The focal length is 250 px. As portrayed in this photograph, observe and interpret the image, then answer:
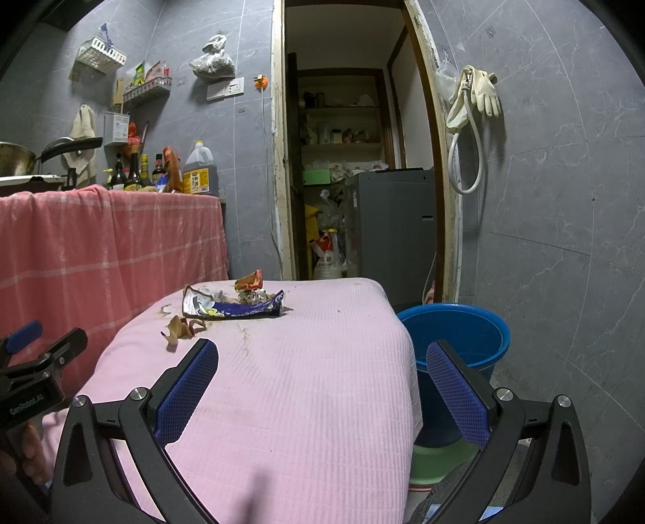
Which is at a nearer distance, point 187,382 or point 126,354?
point 187,382

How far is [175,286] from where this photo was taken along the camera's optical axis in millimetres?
559

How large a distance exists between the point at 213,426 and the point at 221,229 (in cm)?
78.9

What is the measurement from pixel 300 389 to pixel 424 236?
130.4cm

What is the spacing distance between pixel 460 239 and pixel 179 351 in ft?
3.451

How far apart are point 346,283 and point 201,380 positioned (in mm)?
444

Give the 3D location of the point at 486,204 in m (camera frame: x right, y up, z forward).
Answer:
(0.678, 0.241, 0.847)

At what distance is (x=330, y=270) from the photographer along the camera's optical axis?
190.9 centimetres

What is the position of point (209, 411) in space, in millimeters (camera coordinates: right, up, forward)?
(-97, -128, 169)

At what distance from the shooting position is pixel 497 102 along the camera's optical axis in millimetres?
583

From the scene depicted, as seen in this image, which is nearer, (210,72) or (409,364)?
(409,364)

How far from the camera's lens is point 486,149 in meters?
0.774

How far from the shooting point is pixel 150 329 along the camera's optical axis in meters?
0.304

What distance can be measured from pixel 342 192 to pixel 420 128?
0.758 metres

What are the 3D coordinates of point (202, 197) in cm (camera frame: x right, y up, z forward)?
(-37.9, 20.6, 70.5)

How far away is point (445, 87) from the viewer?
0.754 m

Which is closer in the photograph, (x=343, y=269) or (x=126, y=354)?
(x=126, y=354)

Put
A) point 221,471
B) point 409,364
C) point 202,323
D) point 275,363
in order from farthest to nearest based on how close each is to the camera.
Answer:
point 202,323 → point 409,364 → point 275,363 → point 221,471

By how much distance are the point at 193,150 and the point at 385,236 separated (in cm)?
104.8

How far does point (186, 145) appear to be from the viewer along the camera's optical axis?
869 millimetres

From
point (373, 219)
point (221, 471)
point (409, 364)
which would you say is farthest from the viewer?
point (373, 219)

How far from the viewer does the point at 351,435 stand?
163 mm

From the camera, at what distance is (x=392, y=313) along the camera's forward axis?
349 millimetres
